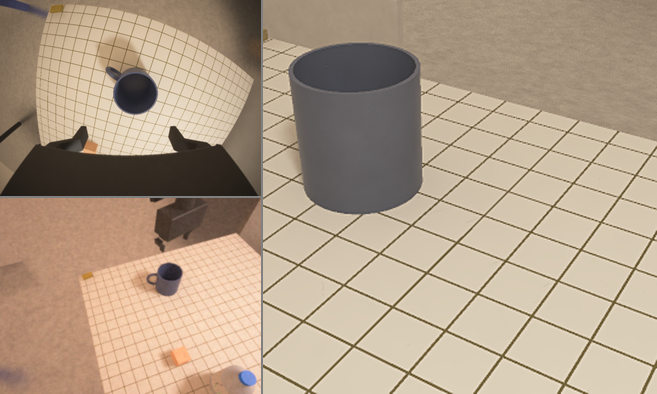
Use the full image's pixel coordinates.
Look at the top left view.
- Seen from the camera, which is farther off, the surface at (24, 29) or the block at (90, 147)? Answer in JSON.
- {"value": "surface at (24, 29)"}
- Given 200 mm, is the mug at (133, 90) nearer the camera than that? Answer in JSON.
- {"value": false}
- So how far away from us is the surface at (230, 23) in this picture? [mm] Answer in JSON.
- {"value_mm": 946}
- camera distance: the surface at (198, 88) less than the surface at (182, 129)? Answer in JSON.
- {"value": true}
- The surface at (181, 105) and the surface at (143, 38): which is further from the camera? Answer in JSON.
- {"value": "surface at (181, 105)"}
